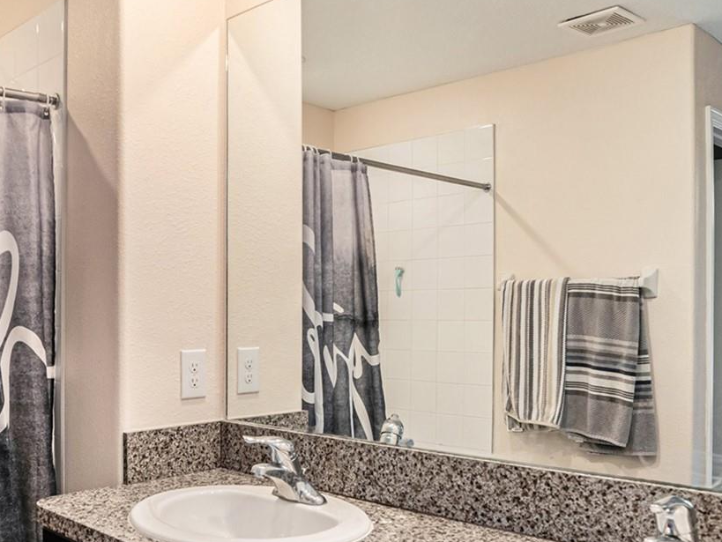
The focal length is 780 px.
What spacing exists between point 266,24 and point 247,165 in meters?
0.35

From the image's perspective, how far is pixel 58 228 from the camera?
6.53ft

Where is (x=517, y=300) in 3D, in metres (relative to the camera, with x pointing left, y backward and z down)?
(-0.30, -1.56, 0.06)

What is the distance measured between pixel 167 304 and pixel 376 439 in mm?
614

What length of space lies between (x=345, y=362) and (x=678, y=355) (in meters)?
0.74

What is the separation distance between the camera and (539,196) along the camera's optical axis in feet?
5.02

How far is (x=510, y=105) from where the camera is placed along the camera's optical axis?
62.6 inches

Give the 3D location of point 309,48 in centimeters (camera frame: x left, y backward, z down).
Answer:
(13, -190, -53)

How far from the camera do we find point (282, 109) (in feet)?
6.46

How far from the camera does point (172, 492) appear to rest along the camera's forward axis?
1663 mm

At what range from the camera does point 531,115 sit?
5.11ft

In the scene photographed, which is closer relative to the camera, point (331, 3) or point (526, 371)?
point (526, 371)

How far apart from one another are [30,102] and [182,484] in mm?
1038

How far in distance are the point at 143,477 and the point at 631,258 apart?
119 centimetres

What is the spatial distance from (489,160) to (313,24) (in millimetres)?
594

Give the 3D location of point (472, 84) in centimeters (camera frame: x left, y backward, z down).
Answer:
(-22, -165, -38)

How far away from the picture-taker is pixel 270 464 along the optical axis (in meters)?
1.81

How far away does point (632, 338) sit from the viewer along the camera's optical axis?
1.41m

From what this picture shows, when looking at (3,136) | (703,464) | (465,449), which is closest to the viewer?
(703,464)

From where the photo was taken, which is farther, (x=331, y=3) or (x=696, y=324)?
(x=331, y=3)

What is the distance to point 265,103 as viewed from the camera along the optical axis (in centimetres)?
200

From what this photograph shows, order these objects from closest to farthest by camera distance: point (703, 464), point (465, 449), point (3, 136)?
point (703, 464) < point (465, 449) < point (3, 136)

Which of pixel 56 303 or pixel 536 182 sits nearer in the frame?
pixel 536 182
